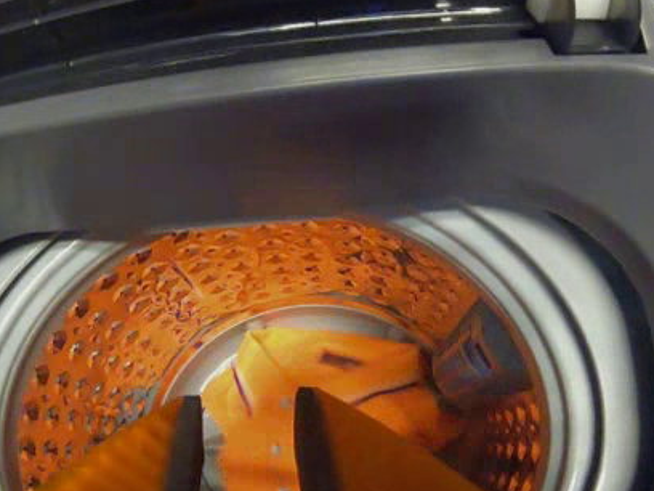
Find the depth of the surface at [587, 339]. The camera is 16.7 cm from the surface at [587, 339].
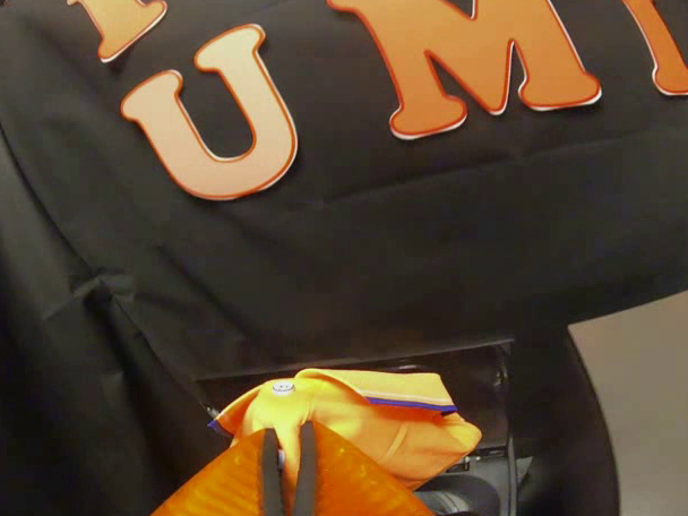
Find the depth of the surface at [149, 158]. The camera is 61.9 cm from the surface at [149, 158].
